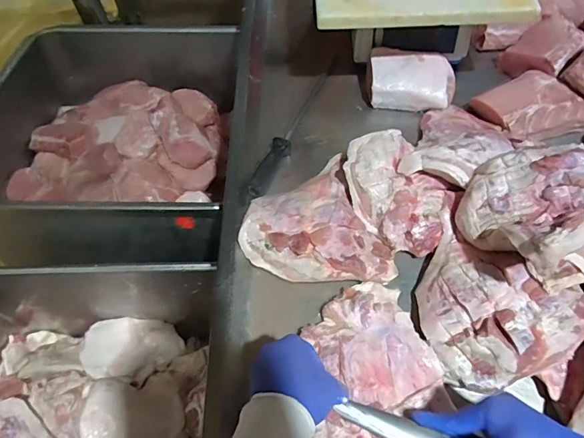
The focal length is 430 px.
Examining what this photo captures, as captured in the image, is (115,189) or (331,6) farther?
(115,189)

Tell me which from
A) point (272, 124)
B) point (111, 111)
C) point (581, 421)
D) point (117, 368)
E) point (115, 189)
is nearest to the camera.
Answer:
point (581, 421)

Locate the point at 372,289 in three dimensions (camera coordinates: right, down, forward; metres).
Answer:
(0.116, 0.101, 0.611)

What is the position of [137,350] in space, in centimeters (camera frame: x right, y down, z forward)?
(-36.5, 31.2, 100.9)

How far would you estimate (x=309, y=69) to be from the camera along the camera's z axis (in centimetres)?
90.7

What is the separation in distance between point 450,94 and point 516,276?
0.40 m

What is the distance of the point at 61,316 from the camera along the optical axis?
1073 millimetres

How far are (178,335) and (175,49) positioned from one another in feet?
2.82

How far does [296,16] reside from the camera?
1036 millimetres

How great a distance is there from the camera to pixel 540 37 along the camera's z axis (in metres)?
0.87

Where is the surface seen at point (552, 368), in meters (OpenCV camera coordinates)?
(0.330, 0.190, 0.539)

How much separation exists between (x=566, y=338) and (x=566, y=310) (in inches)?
1.33

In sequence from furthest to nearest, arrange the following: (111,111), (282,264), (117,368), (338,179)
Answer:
(111,111), (117,368), (338,179), (282,264)

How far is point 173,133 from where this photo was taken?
3.573 feet

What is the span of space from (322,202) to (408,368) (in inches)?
10.33

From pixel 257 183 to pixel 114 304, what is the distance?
507 millimetres

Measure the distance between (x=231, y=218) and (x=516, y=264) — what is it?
417 millimetres

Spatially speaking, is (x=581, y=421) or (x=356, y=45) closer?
(x=581, y=421)

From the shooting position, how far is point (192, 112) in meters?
1.21

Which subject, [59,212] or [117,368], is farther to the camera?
[117,368]

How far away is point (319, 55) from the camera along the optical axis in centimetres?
95.0

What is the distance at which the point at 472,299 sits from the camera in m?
0.54

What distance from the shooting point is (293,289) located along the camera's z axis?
2.089 feet
